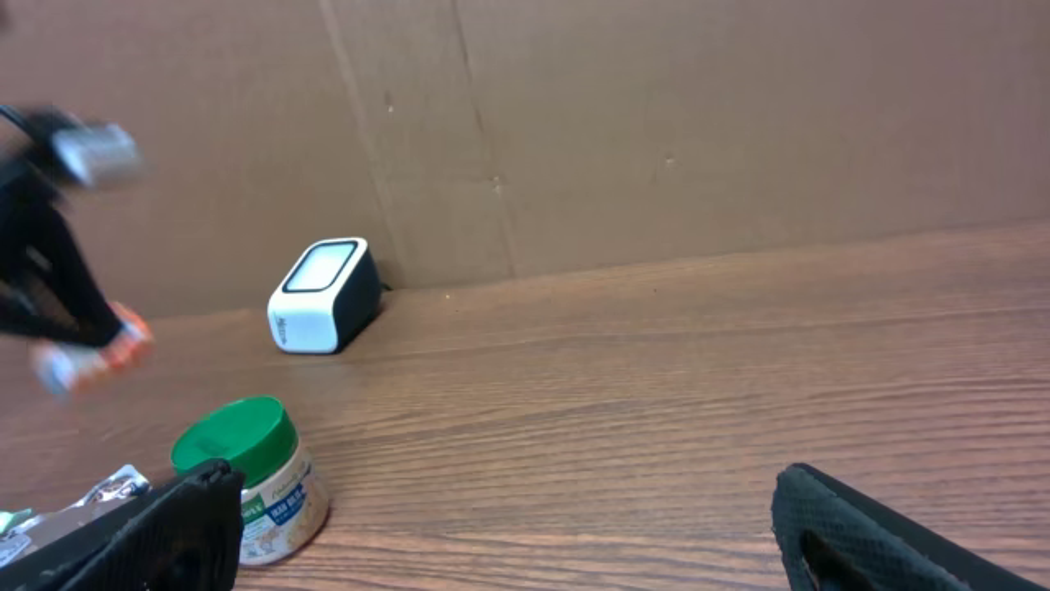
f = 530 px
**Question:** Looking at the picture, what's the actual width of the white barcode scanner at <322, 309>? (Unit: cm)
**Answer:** Probably around 14.1 centimeters.

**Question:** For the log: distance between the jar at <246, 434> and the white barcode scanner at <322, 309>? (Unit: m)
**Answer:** Somewhere around 0.249 meters.

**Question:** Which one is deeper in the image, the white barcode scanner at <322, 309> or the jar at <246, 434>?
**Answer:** The white barcode scanner, I'd say.

